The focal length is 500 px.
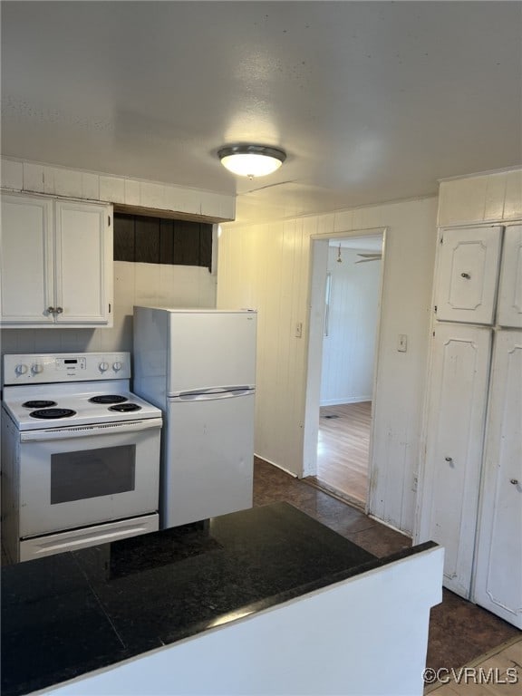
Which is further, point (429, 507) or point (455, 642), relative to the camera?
point (429, 507)

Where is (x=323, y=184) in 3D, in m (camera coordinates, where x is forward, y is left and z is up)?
(2.87, -0.36, 0.94)

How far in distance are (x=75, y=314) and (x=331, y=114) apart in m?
1.79

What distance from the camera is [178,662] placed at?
755 mm

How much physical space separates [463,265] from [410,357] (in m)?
0.83

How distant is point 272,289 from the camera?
4.49m

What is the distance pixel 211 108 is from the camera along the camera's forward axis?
1.72m

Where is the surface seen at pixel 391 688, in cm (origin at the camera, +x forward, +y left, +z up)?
(107, -28, -73)

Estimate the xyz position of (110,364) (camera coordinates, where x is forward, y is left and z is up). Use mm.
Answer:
(3133, 950, -106)

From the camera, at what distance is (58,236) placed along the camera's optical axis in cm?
272

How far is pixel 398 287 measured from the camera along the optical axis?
334 cm

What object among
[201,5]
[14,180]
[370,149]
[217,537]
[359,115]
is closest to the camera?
[201,5]

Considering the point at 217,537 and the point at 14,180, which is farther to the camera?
the point at 14,180

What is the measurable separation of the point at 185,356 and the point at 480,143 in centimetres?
176

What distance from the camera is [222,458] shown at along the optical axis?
2.99 meters

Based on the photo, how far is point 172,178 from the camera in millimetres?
2885

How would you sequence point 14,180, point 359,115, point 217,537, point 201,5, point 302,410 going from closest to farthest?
point 201,5 → point 217,537 → point 359,115 → point 14,180 → point 302,410

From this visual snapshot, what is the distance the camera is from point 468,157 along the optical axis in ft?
7.27

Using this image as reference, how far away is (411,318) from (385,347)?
0.94 ft

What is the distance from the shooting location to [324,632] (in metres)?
0.93

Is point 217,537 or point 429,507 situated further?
point 429,507

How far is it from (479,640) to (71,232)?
9.56 ft

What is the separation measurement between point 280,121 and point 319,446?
3813 millimetres
